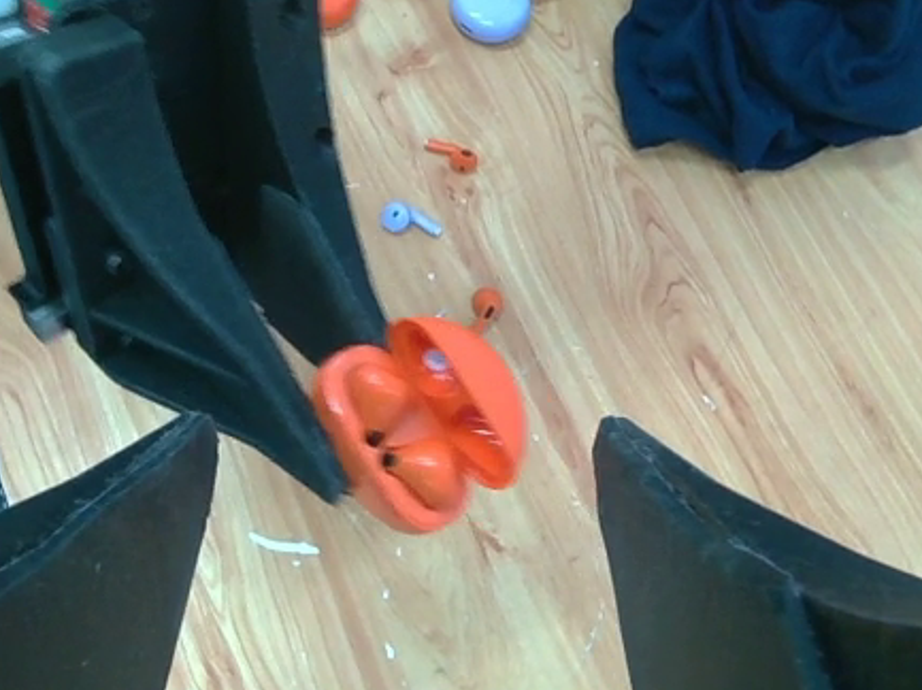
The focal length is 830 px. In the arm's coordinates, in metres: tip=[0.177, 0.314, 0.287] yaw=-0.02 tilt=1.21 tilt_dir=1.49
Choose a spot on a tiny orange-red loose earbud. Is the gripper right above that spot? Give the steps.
Tiny orange-red loose earbud: pixel (450, 154)
Where the gripper would land: (376, 479)
Gap right in the image ≈ 0.058 m
Gap up in the image ≈ 0.225 m
Image right, in the arm's axes = (cos(yaw), sin(yaw)) = (cos(-0.02), sin(-0.02)) = (1.000, -0.020)
Image up, in the arm's axes = (-sin(yaw), cos(yaw)) = (0.020, 1.000)
Move = gap right * image right + gap up * image up = 0.058 * (1.000, -0.020) + 0.225 * (0.020, 1.000) = (0.062, 0.224) m
Goal = tip + move = (0.177, 0.314) + (0.062, 0.224) = (0.239, 0.538) m
Distance to move = sqrt(0.062^2 + 0.224^2) = 0.232 m
Lined up (within 0.02 m)? 0.232 >= 0.02, so no
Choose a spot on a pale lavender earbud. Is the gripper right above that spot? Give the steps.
Pale lavender earbud: pixel (409, 218)
Where the gripper would land: (376, 479)
Gap right in the image ≈ 0.034 m
Gap up in the image ≈ 0.182 m
Image right, in the arm's axes = (cos(yaw), sin(yaw)) = (cos(-0.02), sin(-0.02)) = (1.000, -0.020)
Image up, in the arm's axes = (-sin(yaw), cos(yaw)) = (0.020, 1.000)
Move = gap right * image right + gap up * image up = 0.034 * (1.000, -0.020) + 0.182 * (0.020, 1.000) = (0.038, 0.181) m
Goal = tip + move = (0.177, 0.314) + (0.038, 0.181) = (0.215, 0.495) m
Distance to move = sqrt(0.038^2 + 0.181^2) = 0.185 m
Lined up (within 0.02 m)? 0.185 >= 0.02, so no
